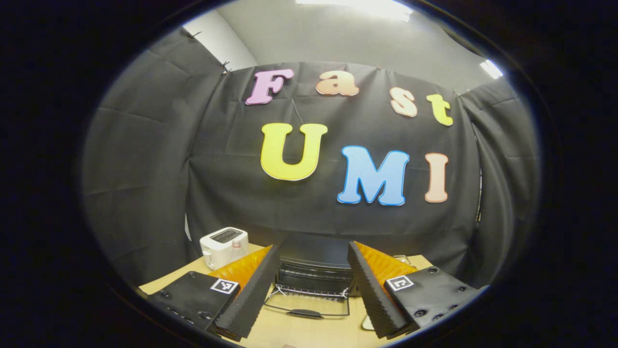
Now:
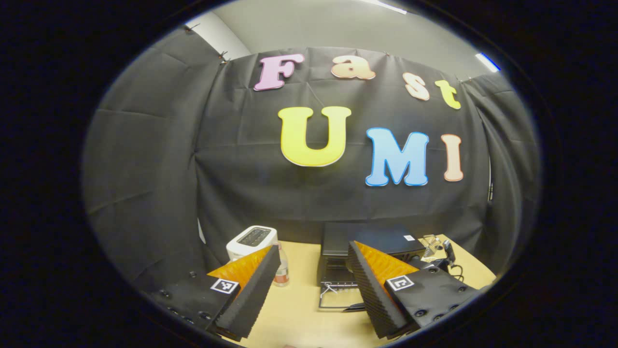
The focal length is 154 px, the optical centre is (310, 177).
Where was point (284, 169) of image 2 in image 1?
[262, 179]
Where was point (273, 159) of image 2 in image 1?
[253, 169]
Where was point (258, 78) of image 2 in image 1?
[250, 92]
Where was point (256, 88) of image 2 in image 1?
[247, 102]
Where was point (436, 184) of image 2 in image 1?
[414, 205]
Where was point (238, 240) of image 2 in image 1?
[211, 237]
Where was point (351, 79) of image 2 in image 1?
[334, 95]
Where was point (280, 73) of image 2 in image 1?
[269, 89]
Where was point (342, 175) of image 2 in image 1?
[315, 190]
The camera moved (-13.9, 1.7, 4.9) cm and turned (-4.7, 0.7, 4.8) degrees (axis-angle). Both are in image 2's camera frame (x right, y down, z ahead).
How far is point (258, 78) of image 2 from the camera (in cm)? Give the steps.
In image 1: (250, 92)
Lens distortion: too large to triangulate
Depth ≈ 71.6 cm
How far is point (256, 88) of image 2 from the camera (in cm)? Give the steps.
In image 1: (247, 102)
Lens distortion: too large to triangulate
Depth ≈ 73.0 cm
